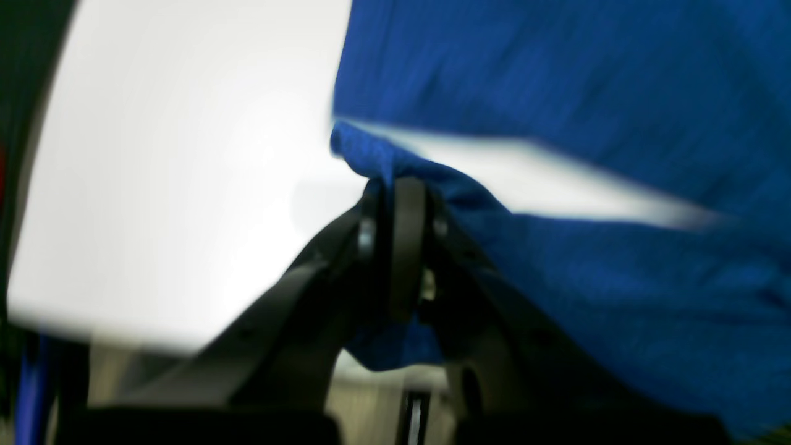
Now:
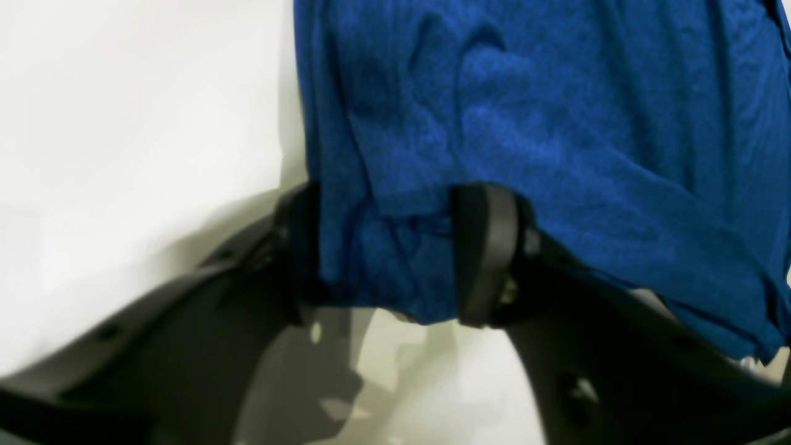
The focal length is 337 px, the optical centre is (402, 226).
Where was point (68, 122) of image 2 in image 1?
[292, 49]
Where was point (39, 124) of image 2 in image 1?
[281, 52]
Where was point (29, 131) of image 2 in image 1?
[278, 56]
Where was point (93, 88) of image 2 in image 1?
[301, 32]
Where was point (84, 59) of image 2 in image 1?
[297, 20]
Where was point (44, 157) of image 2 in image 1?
[284, 67]
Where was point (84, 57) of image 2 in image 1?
[297, 19]
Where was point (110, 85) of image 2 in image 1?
[308, 29]
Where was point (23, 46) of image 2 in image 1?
[273, 19]
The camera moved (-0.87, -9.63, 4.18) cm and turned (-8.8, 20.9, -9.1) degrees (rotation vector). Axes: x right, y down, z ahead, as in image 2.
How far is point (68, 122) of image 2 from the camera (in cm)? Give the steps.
Same point in image 1: (292, 49)
Lens distortion: small
With the camera's turn undone = (292, 49) rotated by (8.8, -20.9, 9.1) degrees = (153, -107)
Disparity in y = -107 - 122 = -229 px
Pixels from centre = -107 - 226 = -333 px
Depth = (focal length * move down - pixels from centre * move ahead) / disparity = (337 * (-9.63) - (-333) * 4.18) / (-229) = (-3245.31 - (-1391.94)) / (-229) = -1853.37 / (-229) = 8.1 cm
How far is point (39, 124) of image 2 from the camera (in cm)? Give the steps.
Same point in image 1: (281, 52)
Lens distortion: too large to triangulate
Depth by eye ≈ 7.9 cm
